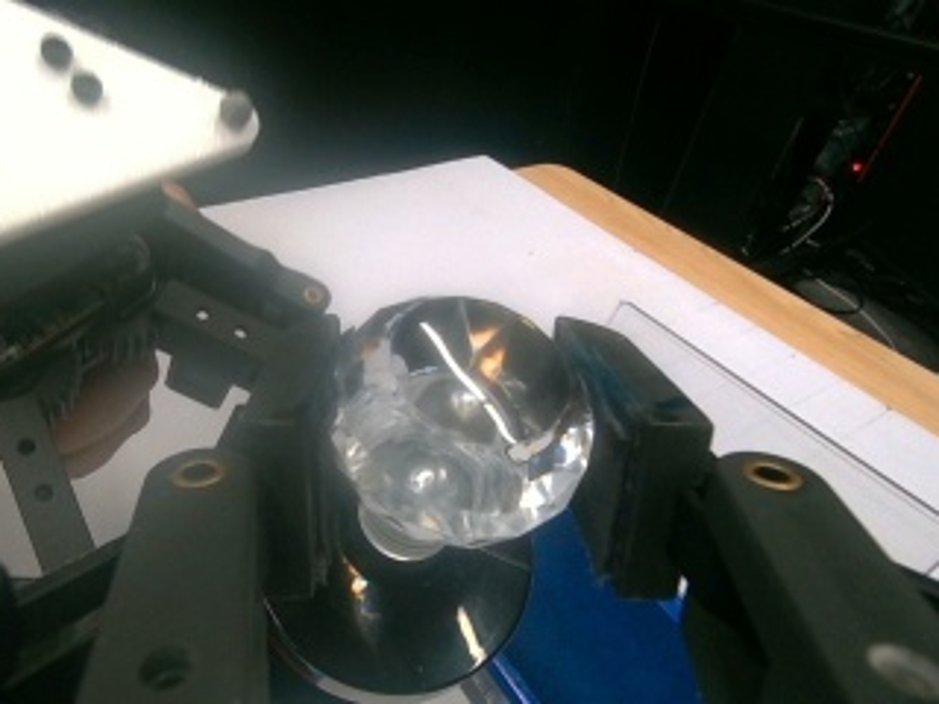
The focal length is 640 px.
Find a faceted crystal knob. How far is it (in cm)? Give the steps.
Pixel: (462, 426)
Opposite edges: (335, 451), (583, 389)
Size in the image = sqrt((583 - 335)^2 + (451 - 389)^2) = 256 px
Actual size: about 3.5 cm
Depth = focal length * actual size / size in the image = 640 * 3.5 / 256 = 8.8 cm
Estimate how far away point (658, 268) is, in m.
0.48
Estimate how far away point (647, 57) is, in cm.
132.1
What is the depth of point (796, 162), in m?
1.60
